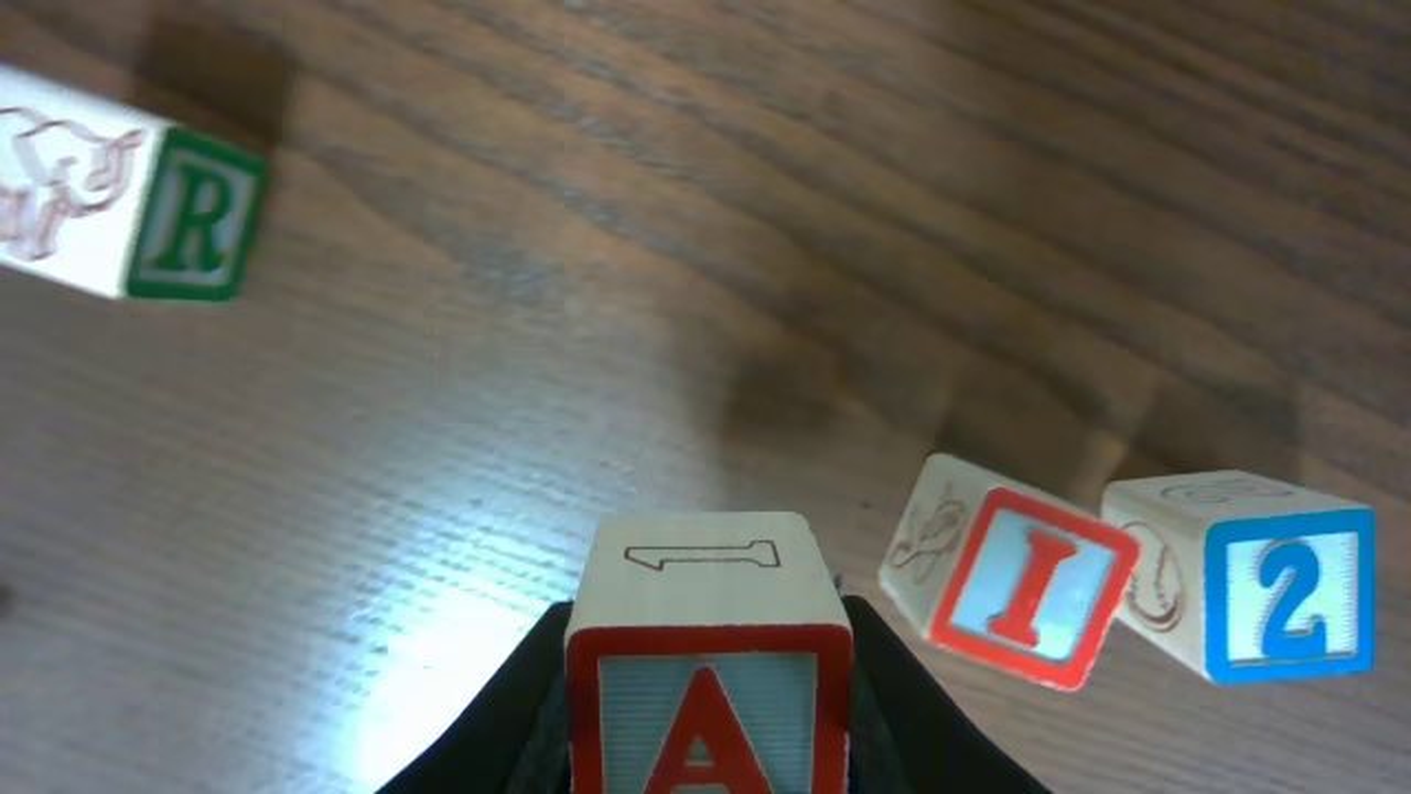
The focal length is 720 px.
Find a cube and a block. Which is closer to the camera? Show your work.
Cube: at (128, 195), depth ~ 11.3 cm
Block: at (708, 638), depth ~ 7.3 cm
Comparison: 7.3 < 11.3
Closer: block
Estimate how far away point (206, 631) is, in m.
0.150
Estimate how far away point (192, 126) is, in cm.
14.0
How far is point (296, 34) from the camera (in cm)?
13.9
